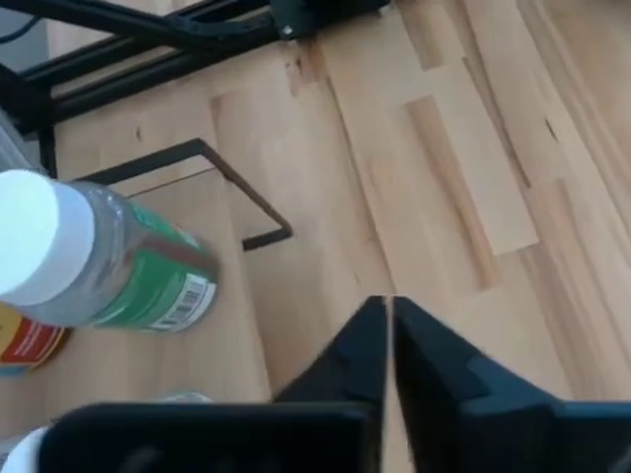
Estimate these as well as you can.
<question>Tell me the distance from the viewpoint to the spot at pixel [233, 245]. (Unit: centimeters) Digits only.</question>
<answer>26.8</answer>
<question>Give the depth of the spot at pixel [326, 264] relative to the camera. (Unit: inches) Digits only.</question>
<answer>15.9</answer>
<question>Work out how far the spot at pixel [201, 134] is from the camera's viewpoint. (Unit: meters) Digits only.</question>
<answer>0.481</answer>
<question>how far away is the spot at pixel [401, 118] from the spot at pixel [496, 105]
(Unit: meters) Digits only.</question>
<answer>0.093</answer>
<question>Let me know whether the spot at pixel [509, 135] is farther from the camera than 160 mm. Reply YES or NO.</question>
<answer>YES</answer>
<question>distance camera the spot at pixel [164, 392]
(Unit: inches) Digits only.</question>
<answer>10.0</answer>
